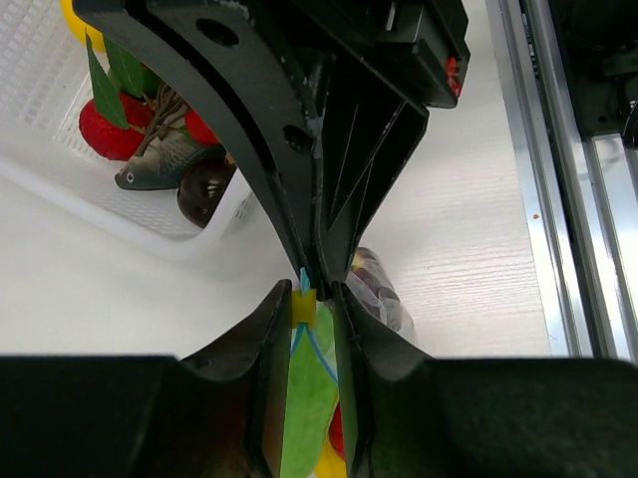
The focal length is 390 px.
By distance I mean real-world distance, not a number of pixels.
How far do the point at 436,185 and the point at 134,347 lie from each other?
1.090ft

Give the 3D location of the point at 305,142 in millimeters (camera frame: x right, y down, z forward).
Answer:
(-4, -25, 98)

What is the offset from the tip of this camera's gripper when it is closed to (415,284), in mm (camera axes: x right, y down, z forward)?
(84, 17, 190)

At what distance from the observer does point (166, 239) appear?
285 millimetres

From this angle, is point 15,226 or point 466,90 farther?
point 15,226

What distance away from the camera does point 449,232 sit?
341 mm

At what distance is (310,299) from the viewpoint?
0.144 meters

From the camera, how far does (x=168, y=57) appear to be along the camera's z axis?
0.286 feet

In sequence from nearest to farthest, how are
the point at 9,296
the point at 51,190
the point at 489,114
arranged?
the point at 51,190, the point at 489,114, the point at 9,296

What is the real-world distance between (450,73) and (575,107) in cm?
28.9

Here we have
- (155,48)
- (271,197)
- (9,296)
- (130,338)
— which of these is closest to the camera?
(155,48)

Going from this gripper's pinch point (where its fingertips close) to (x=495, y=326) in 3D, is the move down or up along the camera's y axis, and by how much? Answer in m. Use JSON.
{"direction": "down", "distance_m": 0.050}

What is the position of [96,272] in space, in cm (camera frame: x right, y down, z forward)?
(-24.0, 3.2, 41.2)

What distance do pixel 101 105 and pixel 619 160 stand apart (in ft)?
1.454

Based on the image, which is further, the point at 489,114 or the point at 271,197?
the point at 489,114

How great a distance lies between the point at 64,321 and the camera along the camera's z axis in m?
0.410

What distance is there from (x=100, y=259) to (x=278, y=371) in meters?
0.384

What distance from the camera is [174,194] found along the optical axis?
0.385m

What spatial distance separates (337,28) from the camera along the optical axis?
0.083 m

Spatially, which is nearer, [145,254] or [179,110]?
[179,110]

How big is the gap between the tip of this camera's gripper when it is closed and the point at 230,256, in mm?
248

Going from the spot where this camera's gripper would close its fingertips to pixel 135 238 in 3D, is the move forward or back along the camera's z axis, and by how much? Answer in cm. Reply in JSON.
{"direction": "forward", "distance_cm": 14.3}

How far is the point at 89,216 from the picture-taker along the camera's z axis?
30.4cm

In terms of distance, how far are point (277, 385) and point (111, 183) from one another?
1.226 feet

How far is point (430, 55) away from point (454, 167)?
0.265 meters

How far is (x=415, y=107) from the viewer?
129mm

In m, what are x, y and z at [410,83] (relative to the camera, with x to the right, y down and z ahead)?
(0.027, -0.048, 0.117)
